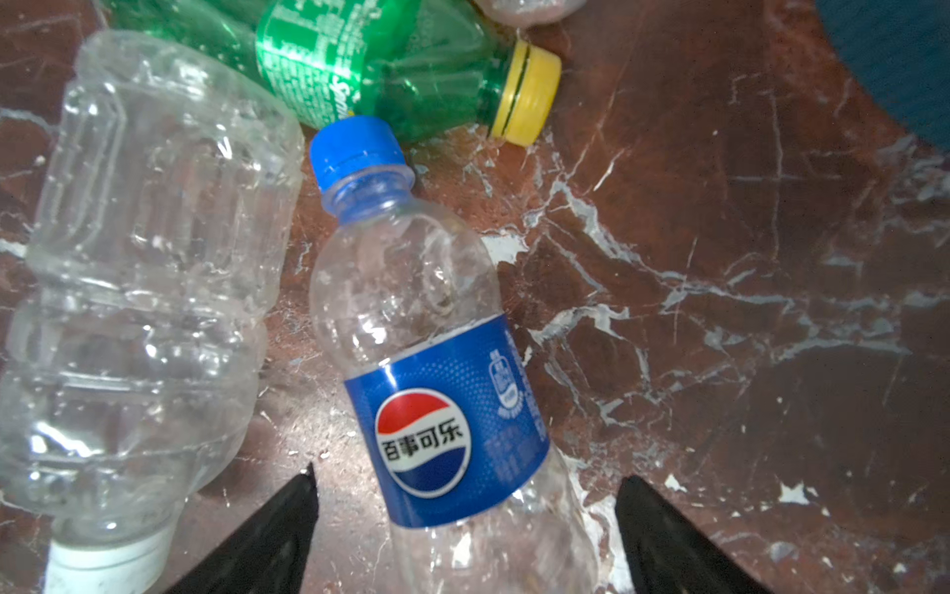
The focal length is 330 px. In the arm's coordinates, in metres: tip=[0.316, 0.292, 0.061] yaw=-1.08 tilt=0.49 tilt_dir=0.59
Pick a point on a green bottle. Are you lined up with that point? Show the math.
Green bottle: at (413, 63)
Going straight down, the gripper lands at: (458, 490)
Gap right in the image: about -0.016 m
Gap up in the image: about 0.123 m
Image right, in the arm's axes = (cos(yaw), sin(yaw)) = (cos(-1.08), sin(-1.08)) = (0.471, -0.882)
Image up, in the arm's axes = (-sin(yaw), cos(yaw)) = (0.882, 0.471)
Move = gap right * image right + gap up * image up = -0.016 * (0.471, -0.882) + 0.123 * (0.882, 0.471) = (0.101, 0.072) m
Goal = tip + move = (0.316, 0.292) + (0.101, 0.072) = (0.417, 0.364) m
Length of the move = sqrt(0.101^2 + 0.072^2) = 0.124 m
Lined up (within 0.02 m)? 0.124 >= 0.02, so no
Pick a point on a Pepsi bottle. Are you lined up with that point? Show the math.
Pepsi bottle: at (410, 322)
Going straight down, the gripper lands at: (458, 490)
Gap right in the image: about -0.014 m
Gap up in the image: about 0.044 m
Image right, in the arm's axes = (cos(yaw), sin(yaw)) = (cos(-1.08), sin(-1.08)) = (0.471, -0.882)
Image up, in the arm's axes = (-sin(yaw), cos(yaw)) = (0.882, 0.471)
Move = gap right * image right + gap up * image up = -0.014 * (0.471, -0.882) + 0.044 * (0.882, 0.471) = (0.032, 0.033) m
Goal = tip + move = (0.316, 0.292) + (0.032, 0.033) = (0.348, 0.325) m
Length of the move = sqrt(0.032^2 + 0.033^2) = 0.046 m
Lined up (within 0.02 m)? 0.046 >= 0.02, so no
